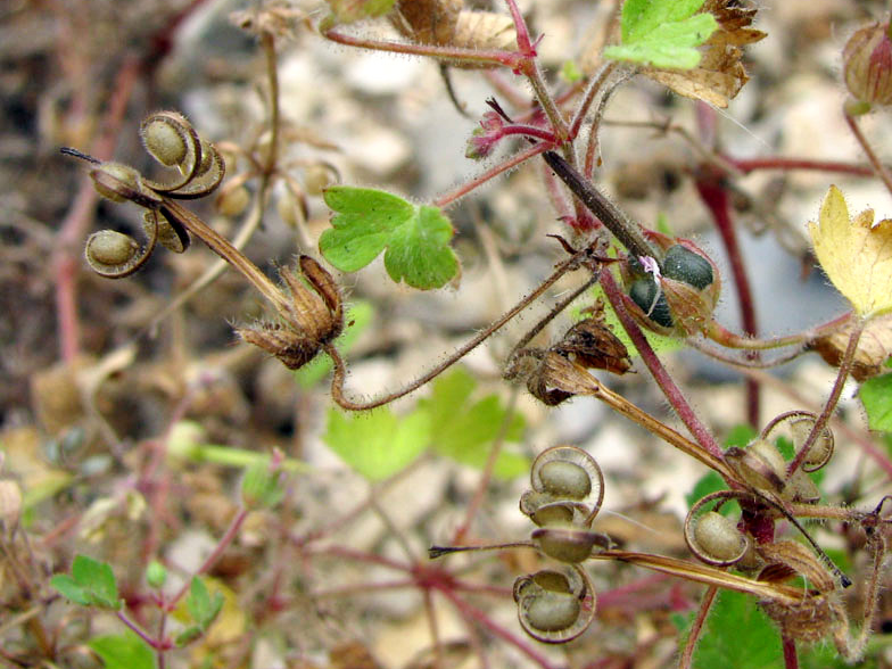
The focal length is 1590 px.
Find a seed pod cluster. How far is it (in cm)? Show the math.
Position in the image: (560, 543)
Edges: (552, 642), (570, 446)
Span in the image = sqrt((570 - 552)^2 + (642 - 446)^2) = 197 px
Physical span: about 1.5 cm
Distance = focal length * physical span / span in the image = 1590 * 1.5 / 197 = 12.1 cm
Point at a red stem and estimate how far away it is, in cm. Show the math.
Position in the image: (735, 270)
Edges: (712, 167), (759, 426)
Span in the image = sqrt((759 - 712)^2 + (426 - 167)^2) = 263 px
Physical span: about 2.8 cm
Distance = focal length * physical span / span in the image = 1590 * 2.8 / 263 = 16.9 cm
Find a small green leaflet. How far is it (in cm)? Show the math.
Position in the image: (429, 431)
Edges: (322, 439), (523, 423)
Span in the image = sqrt((523 - 322)^2 + (439 - 423)^2) = 202 px
Physical span: about 2.1 cm
Distance = focal length * physical span / span in the image = 1590 * 2.1 / 202 = 16.5 cm
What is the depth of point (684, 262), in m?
0.121
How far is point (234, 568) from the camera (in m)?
0.163
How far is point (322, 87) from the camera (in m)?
0.228
